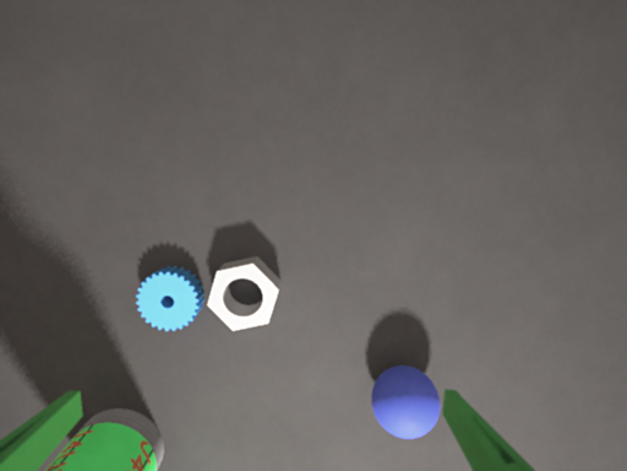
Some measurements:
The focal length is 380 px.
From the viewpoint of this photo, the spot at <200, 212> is 240 mm away.
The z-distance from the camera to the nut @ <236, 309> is 240 mm.
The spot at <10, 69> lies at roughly 223 mm from the camera.
